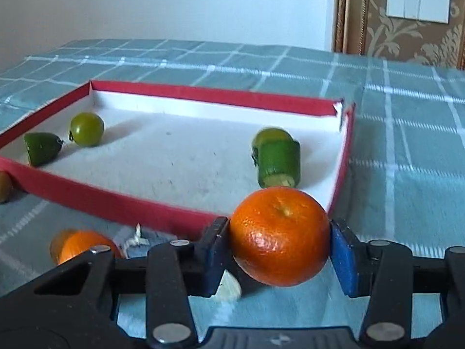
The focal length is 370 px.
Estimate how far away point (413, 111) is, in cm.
43.2
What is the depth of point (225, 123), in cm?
37.7
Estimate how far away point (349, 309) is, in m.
0.185
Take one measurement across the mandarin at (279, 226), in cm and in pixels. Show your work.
Actual size ≈ 3.7 cm
Edges: (279, 186), (279, 286)
Apparent size = 286 - 186 = 100 px
